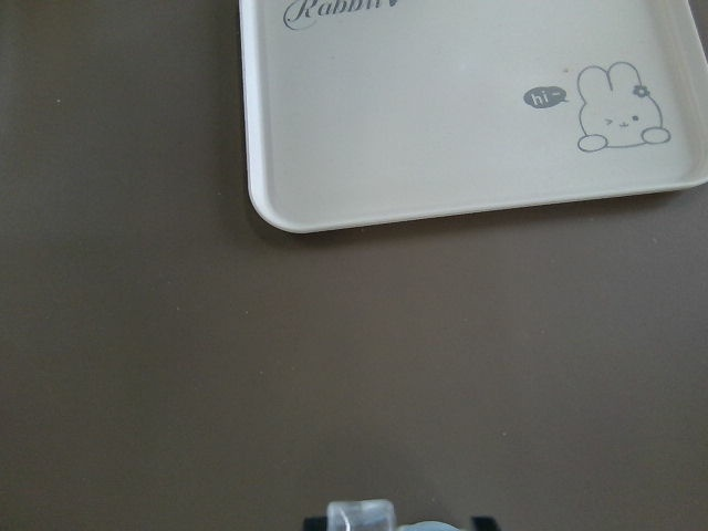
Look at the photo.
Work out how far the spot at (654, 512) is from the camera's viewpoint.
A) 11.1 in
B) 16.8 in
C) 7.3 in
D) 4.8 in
A
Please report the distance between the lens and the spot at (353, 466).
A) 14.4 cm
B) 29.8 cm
B
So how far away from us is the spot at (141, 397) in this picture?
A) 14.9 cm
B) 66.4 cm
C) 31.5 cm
C
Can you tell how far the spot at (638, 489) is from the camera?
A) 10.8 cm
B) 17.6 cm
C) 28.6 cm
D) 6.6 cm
C
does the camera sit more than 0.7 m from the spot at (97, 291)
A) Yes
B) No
B
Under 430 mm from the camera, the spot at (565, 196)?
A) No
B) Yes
B
